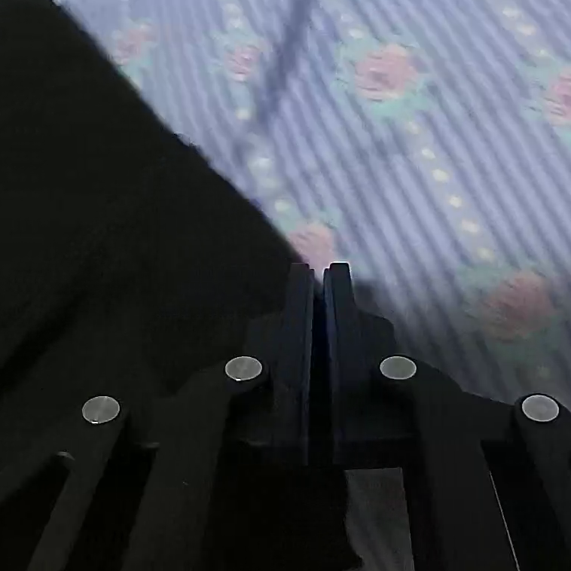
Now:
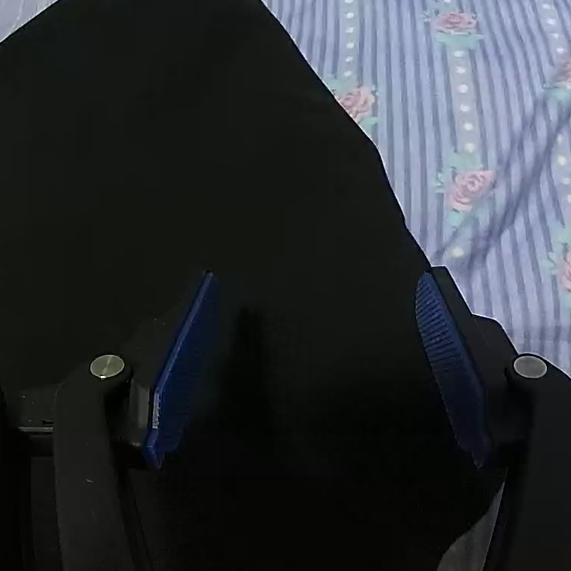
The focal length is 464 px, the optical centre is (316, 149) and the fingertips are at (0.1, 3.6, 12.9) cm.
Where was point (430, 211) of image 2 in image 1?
[216, 93]
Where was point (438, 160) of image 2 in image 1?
[212, 48]
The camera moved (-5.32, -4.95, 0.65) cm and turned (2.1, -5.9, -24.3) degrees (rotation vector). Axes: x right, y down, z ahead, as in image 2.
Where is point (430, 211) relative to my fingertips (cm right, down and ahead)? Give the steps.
Same point in image 1: (216, 93)
Lens distortion: small
With the camera's turn undone = (216, 93) rotated by (-2.1, 5.9, 24.3) degrees = (292, 85)
Shift in x = 292 - 430 = -138 px
Pixels from centre = 292 - 316 = -24 px
Depth = (focal length * move right - pixels from centre * move ahead) / shift = (464 * (-5.32) - (-24) * 0.65) / (-138) = (-2468.48 - (-15.6)) / (-138) = -2452.88 / (-138) = 17.8 cm
Right of the camera = (x - centre x) * depth / focal length = (430 - 316) * 17.8 / 464 = 4.4 cm
Down from the camera = (y - centre y) * depth / focal length = (211 - 149) * 17.8 / 464 = 2.4 cm
Offset = (right, down, depth) - fingertips = (4.4, 2.4, 17.8) - (0.1, 3.6, 12.9) = (4.3, -1.2, 4.9) cm
Is that point where the fingertips would close? no
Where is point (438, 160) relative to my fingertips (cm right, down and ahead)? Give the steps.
Same point in image 1: (212, 48)
Lens distortion: small
With the camera's turn undone = (212, 48) rotated by (-2.1, 5.9, 24.3) degrees = (306, 43)
Shift in x = 306 - 438 = -132 px
Pixels from centre = 306 - 316 = -10 px
Depth = (focal length * move right - pixels from centre * move ahead) / shift = (464 * (-5.32) - (-10) * 0.65) / (-132) = (-2468.48 - (-6.5)) / (-132) = -2461.98 / (-132) = 18.7 cm
Right of the camera = (x - centre x) * depth / focal length = (438 - 316) * 18.7 / 464 = 4.9 cm
Down from the camera = (y - centre y) * depth / focal length = (160 - 149) * 18.7 / 464 = 0.4 cm
Offset = (right, down, depth) - fingertips = (4.9, 0.4, 18.7) - (0.1, 3.6, 12.9) = (4.8, -3.2, 5.8) cm
Is that point where the fingertips would close? no
